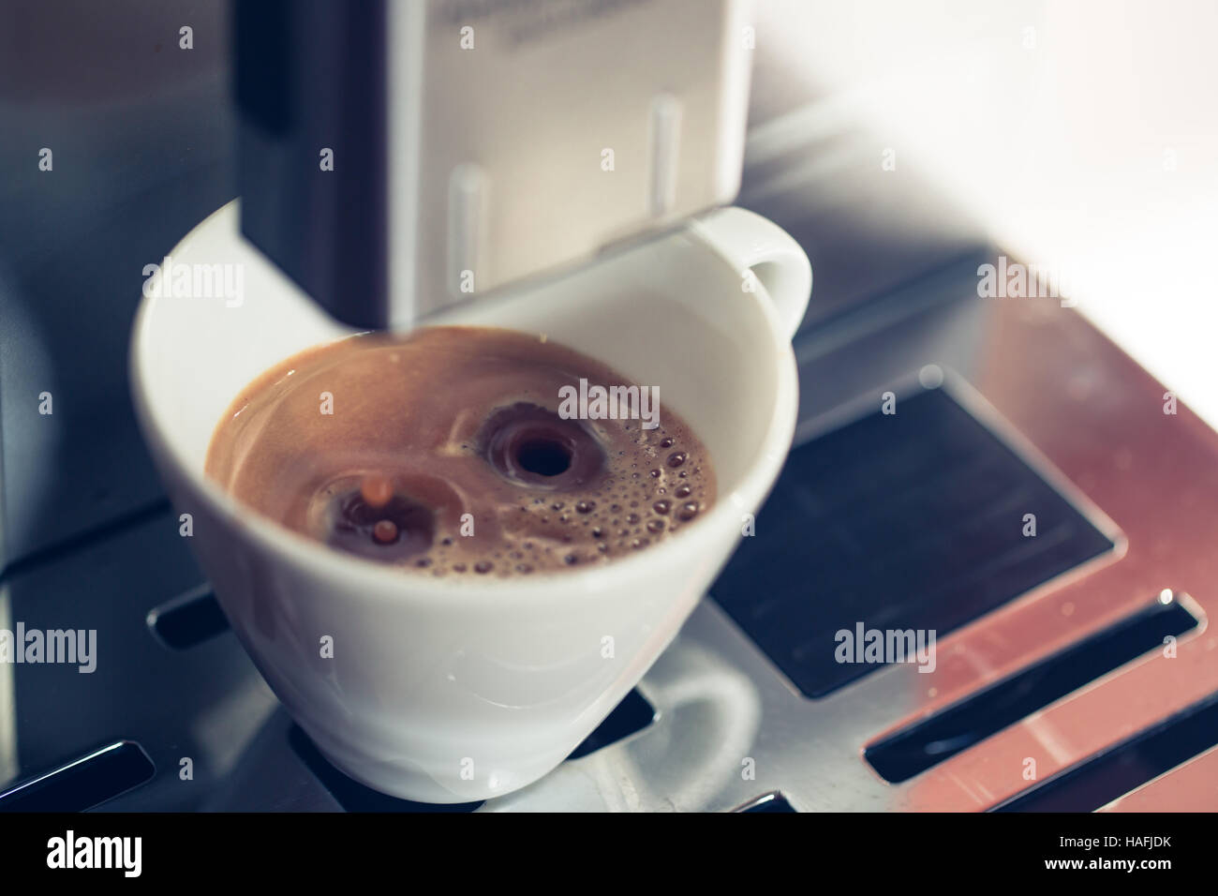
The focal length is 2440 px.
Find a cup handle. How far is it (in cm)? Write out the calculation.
Location: (762, 258)
Endpoints: (715, 210), (807, 308)
Size in the image = sqrt((807 - 715)^2 + (308 - 210)^2) = 134 px
Physical size ≈ 1.9 cm
Depth = focal length * physical size / size in the image = 2440 * 1.9 / 134 = 34.6 cm
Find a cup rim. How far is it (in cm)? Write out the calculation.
Location: (470, 585)
Endpoints: (163, 473), (772, 478)
Size in the image = sqrt((772 - 163)^2 + (478 - 473)^2) = 609 px
Physical size ≈ 7.5 cm
Depth = focal length * physical size / size in the image = 2440 * 7.5 / 609 = 30.0 cm
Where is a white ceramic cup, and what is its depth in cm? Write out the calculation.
Location: (478, 636)
Endpoints: (234, 627), (790, 353)
Size in the image = sqrt((790 - 234)^2 + (627 - 353)^2) = 620 px
Physical size ≈ 8.2 cm
Depth = focal length * physical size / size in the image = 2440 * 8.2 / 620 = 32.3 cm
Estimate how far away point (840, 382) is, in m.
0.416
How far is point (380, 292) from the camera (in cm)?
27.3
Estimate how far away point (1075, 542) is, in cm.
38.9
